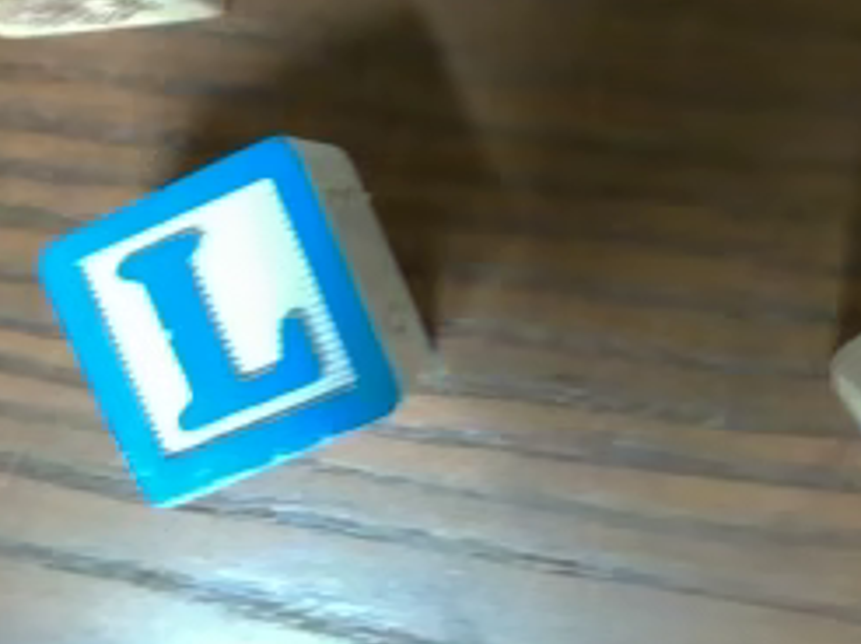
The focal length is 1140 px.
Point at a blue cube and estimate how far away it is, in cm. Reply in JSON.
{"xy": [229, 295], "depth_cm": 11.4}
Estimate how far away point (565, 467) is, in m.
0.143
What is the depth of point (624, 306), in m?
0.138
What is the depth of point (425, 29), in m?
0.137
